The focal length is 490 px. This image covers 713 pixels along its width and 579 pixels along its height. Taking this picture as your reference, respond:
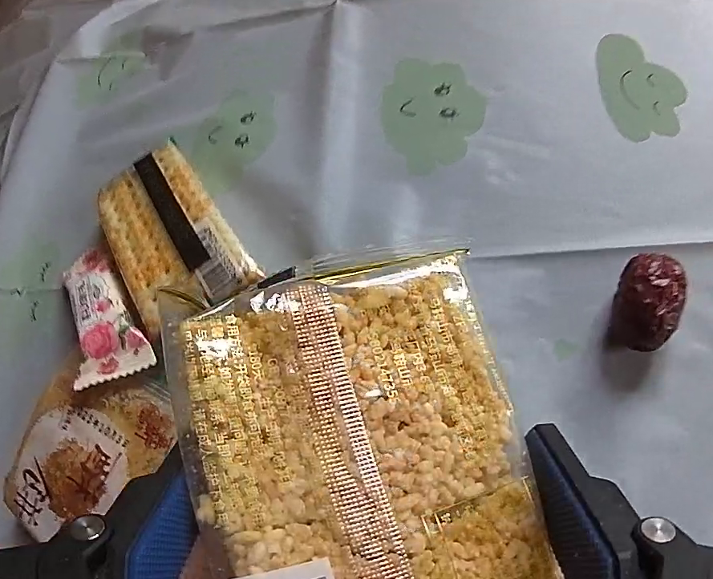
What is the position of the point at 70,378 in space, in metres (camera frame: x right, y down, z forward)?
(-0.113, 0.034, 0.169)

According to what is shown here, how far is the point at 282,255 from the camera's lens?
0.623 ft

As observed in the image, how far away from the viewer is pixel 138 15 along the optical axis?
309 mm

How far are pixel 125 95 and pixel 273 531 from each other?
0.896 feet

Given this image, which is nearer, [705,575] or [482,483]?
[705,575]

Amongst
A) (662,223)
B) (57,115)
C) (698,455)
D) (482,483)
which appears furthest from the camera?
(57,115)

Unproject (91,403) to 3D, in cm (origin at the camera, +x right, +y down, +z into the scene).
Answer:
(-9.9, 4.2, 16.1)

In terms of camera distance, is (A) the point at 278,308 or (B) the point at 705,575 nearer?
(B) the point at 705,575

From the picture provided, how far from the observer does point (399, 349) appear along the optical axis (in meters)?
0.104

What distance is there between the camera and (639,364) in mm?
143

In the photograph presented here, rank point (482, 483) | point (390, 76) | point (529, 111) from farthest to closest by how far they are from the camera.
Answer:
point (390, 76), point (529, 111), point (482, 483)

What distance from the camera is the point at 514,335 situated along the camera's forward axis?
157mm

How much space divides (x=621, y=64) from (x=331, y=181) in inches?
5.85

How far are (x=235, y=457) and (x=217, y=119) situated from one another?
0.189m

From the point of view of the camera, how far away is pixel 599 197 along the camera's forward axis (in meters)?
0.169

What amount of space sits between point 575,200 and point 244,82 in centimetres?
17.3

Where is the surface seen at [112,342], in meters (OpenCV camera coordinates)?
(-0.092, 0.020, 0.169)

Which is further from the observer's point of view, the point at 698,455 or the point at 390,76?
the point at 390,76

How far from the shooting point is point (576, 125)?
7.26 inches

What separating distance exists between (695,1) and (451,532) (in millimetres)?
298

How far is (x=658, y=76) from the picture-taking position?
7.27 inches

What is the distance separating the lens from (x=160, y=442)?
153 mm

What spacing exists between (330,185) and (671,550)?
0.570ft
